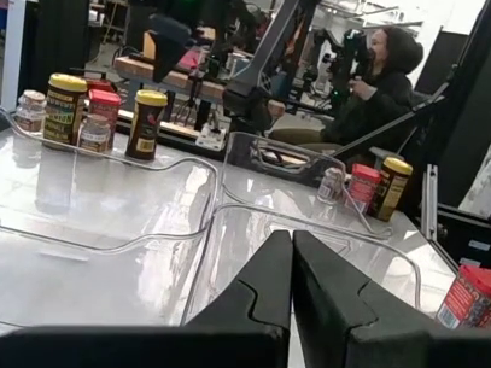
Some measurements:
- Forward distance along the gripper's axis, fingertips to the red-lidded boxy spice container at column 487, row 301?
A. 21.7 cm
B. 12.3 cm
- A
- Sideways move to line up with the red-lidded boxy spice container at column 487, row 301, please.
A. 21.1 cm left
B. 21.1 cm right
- B
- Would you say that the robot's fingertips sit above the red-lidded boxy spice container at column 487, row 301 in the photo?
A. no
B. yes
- B
